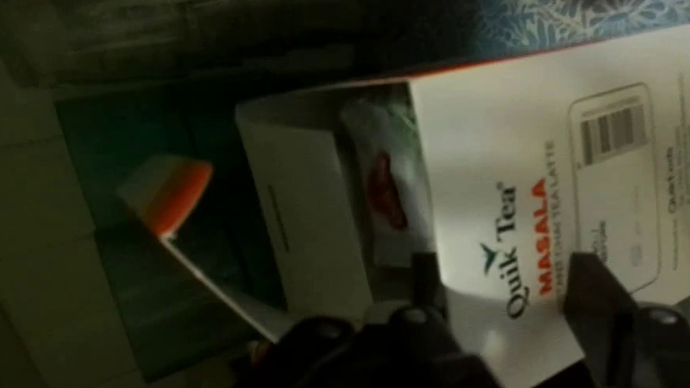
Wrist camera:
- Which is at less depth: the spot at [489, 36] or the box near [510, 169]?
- The box near [510, 169]
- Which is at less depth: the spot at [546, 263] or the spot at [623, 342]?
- The spot at [623, 342]
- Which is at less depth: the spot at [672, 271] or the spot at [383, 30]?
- The spot at [672, 271]
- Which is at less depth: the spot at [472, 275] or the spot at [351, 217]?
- The spot at [472, 275]
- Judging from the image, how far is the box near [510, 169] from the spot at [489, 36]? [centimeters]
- 16.4 cm
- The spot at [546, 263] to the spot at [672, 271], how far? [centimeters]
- 6.1 cm
